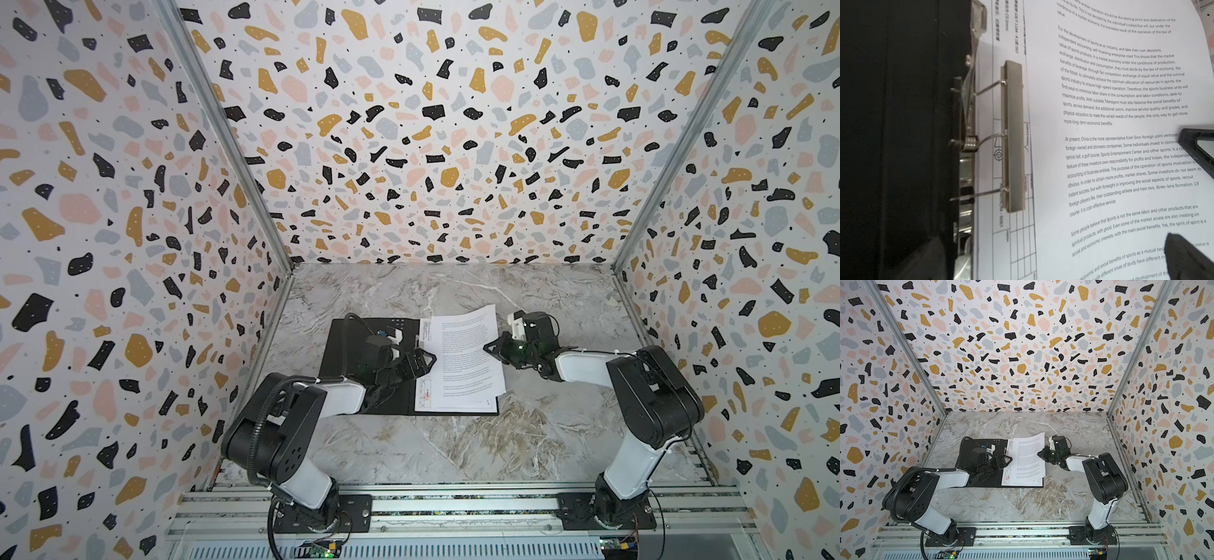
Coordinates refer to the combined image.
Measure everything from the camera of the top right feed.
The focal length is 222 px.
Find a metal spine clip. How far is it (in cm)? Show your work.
Pixel: (1013, 135)
Endpoints: (953, 148), (1024, 147)
Span in the image = √((1024 - 953)² + (148 - 147)²) = 71 px
True span ≈ 3.4 cm
Depth = focal length · true span / span in the image = 222 · 3.4 / 71 = 10.6 cm
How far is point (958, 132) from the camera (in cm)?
10.8
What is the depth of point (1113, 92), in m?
0.210
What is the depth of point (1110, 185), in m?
0.189
